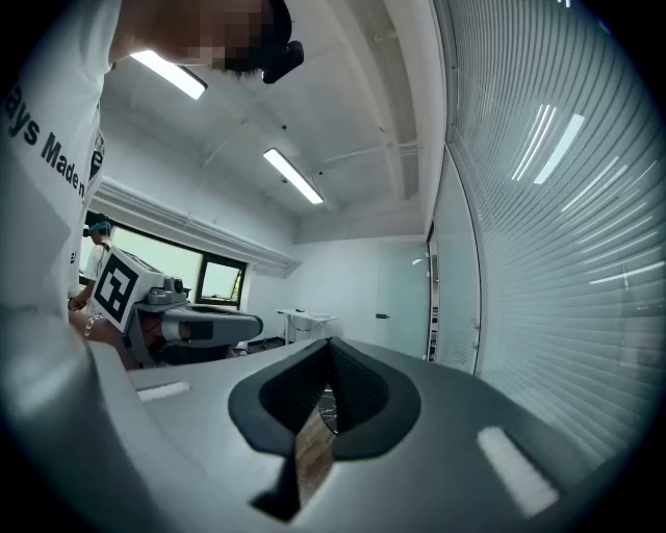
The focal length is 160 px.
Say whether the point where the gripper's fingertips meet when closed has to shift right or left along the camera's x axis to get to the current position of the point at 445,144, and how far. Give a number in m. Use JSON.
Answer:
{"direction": "right", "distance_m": 0.858}

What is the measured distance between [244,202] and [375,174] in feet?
8.60

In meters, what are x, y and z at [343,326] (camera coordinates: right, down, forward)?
(0.291, 1.291, 2.979)

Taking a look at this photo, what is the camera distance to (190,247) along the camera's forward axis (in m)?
2.33

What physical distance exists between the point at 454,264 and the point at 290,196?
10.963 feet

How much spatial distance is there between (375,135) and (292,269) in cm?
330.0

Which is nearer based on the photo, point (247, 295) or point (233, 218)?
point (233, 218)

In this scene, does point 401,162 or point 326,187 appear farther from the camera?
point 326,187

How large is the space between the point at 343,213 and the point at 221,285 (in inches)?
125.76

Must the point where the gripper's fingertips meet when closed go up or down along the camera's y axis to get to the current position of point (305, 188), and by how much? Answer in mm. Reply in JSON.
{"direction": "up", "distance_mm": 1138}

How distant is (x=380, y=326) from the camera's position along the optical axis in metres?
2.59

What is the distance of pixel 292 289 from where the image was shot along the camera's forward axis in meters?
3.80

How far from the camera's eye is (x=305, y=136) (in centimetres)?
197.7

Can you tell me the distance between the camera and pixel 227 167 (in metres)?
2.42

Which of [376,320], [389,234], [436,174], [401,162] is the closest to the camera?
[436,174]

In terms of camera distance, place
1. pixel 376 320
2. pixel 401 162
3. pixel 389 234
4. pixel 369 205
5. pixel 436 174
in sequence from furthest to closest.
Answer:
pixel 369 205 → pixel 389 234 → pixel 376 320 → pixel 401 162 → pixel 436 174

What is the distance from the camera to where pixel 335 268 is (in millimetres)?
3393

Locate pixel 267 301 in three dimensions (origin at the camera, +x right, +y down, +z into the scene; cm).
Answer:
(-143.6, 94.8, 351.6)

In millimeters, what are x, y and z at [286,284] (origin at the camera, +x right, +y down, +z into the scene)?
(-1083, 605, 3928)

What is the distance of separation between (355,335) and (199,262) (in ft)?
10.74

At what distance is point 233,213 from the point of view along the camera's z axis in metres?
2.67

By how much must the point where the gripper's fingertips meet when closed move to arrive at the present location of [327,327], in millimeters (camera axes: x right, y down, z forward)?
(-33, 1327, 3032)

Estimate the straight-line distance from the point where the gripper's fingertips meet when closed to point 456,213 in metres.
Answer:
1.36

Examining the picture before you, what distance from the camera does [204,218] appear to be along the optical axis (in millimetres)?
2200

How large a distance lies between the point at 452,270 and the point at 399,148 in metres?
1.81

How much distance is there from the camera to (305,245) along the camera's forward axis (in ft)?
13.05
